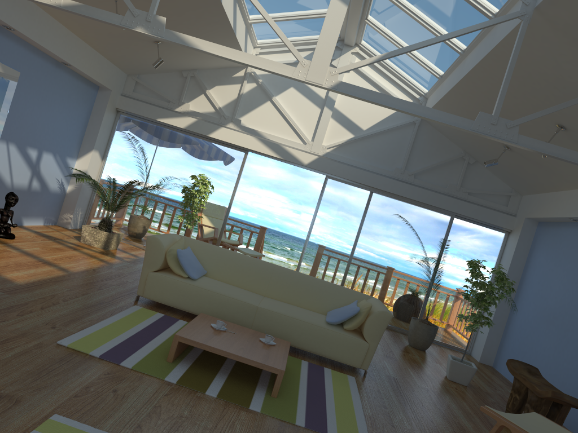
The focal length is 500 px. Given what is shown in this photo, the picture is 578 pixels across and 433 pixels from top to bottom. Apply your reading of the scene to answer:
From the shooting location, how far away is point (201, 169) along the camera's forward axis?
7916 mm

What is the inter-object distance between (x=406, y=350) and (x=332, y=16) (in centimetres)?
436

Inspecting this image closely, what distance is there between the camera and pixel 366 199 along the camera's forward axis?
7727mm

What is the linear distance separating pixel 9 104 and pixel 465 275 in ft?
21.7

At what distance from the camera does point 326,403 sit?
362 cm

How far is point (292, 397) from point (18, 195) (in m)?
4.79

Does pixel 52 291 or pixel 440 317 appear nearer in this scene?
pixel 52 291

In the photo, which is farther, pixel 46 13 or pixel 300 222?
pixel 300 222

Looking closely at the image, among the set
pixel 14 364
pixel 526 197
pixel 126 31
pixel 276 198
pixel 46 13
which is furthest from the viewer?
pixel 276 198

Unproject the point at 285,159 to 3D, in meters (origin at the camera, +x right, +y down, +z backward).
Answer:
(-0.06, -0.88, -7.73)

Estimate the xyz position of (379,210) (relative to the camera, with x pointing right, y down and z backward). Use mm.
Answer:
(1388, -100, -7716)

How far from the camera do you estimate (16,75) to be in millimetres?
5661

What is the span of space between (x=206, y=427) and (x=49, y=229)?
530 centimetres

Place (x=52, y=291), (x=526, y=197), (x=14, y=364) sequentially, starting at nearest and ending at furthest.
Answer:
(x=14, y=364) < (x=52, y=291) < (x=526, y=197)

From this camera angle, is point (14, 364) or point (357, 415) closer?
point (14, 364)

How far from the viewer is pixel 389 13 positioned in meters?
6.18

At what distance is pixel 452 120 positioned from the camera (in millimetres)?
3749

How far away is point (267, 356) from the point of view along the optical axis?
3.62 metres

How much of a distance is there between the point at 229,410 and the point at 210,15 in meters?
4.59

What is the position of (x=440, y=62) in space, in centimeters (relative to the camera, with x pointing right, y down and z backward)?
(193, -197, -638)

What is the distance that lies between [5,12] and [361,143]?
4917 mm

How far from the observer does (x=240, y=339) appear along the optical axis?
383 centimetres

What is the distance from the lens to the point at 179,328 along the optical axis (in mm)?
4306
